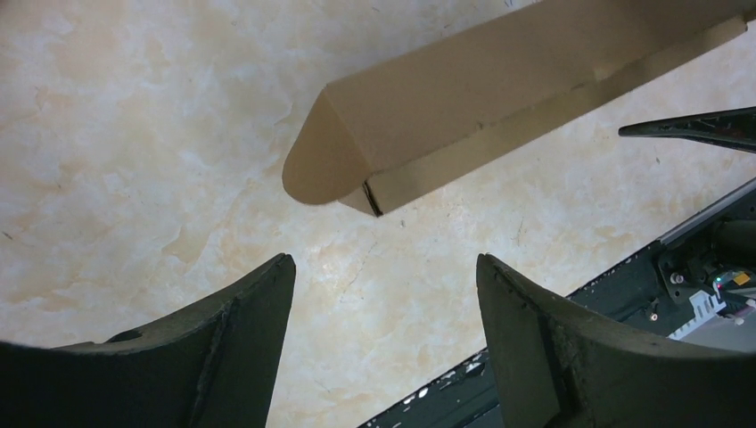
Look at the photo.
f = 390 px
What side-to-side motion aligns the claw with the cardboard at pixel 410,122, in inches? Should be 0.4 inches right.
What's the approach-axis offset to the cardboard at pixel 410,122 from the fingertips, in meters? That'd be 0.053 meters.
